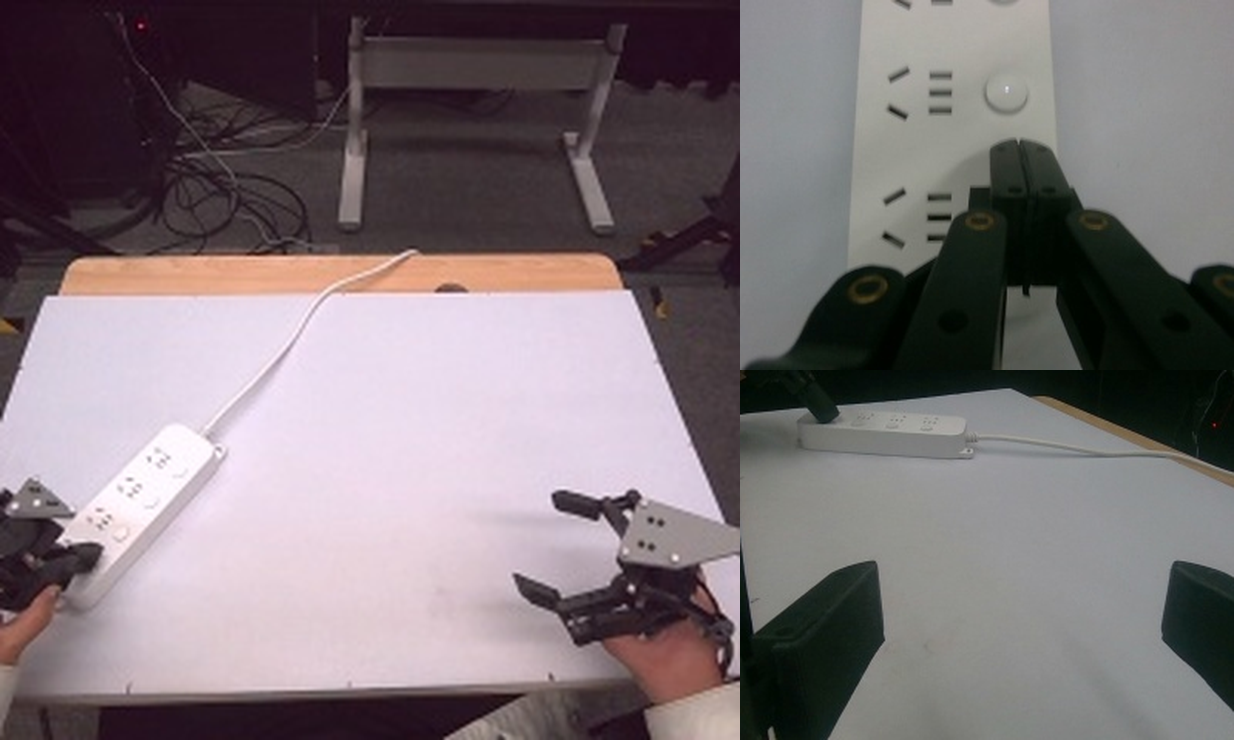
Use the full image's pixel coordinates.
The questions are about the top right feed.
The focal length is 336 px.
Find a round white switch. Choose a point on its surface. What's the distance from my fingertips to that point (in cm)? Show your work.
Where the fingertips would meet: pixel (1024, 190), depth ≈ 11.2 cm
Round white switch: pixel (1006, 93), depth ≈ 11.6 cm
Forward = object depth - fingertip depth = 11.6 - 11.2 = 0.4 cm
Right of the fingertips ≈ -0.6 cm
Down from the fingertips ≈ -3.4 cm
Distance = √(forward² + right² + down²) = √(0.4² + (-0.6)² + (-3.4)²) = 3.5 cm
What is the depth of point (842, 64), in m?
0.148
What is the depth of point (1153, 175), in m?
0.143
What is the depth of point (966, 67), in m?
0.118
